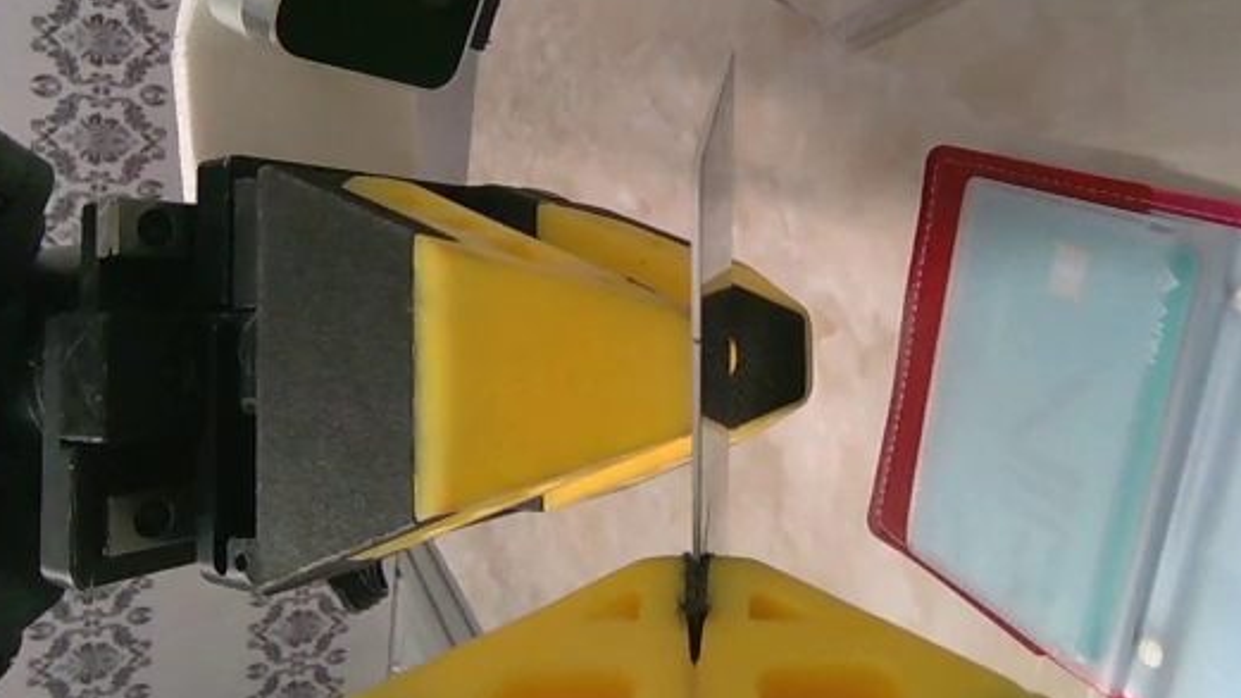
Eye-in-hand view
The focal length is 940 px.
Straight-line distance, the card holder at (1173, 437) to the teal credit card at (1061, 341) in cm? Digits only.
3.0
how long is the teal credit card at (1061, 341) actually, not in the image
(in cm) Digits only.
9.4
